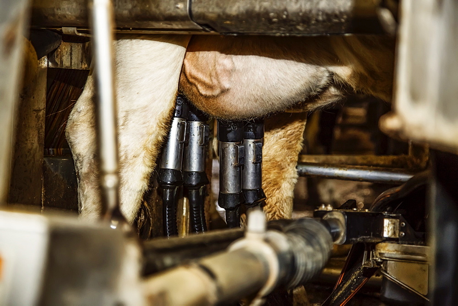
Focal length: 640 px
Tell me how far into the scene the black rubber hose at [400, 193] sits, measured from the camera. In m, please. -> 1.177 m
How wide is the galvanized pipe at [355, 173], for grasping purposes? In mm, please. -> 34 mm
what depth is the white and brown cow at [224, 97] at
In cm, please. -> 131.4 cm
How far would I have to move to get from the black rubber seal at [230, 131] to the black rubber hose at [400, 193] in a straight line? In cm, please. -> 44.5 cm
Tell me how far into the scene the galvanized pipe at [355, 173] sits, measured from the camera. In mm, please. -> 1562 mm
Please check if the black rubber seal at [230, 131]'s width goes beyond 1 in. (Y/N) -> Y
